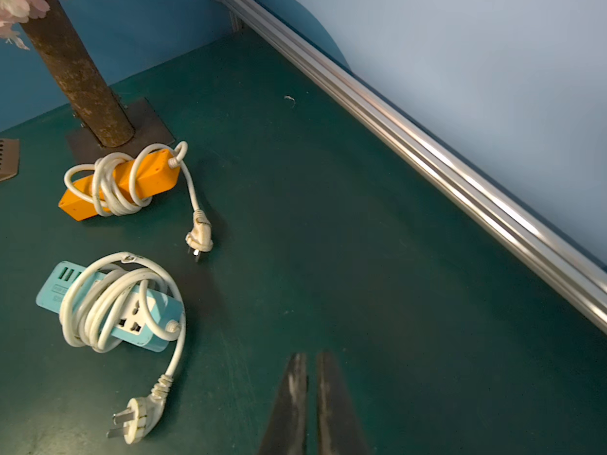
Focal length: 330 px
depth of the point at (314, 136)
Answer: About 55.1 centimeters.
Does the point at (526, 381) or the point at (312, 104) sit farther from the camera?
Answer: The point at (312, 104).
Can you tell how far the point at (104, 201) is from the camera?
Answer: About 44.3 centimeters.
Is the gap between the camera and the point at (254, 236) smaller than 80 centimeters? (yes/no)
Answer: Yes.
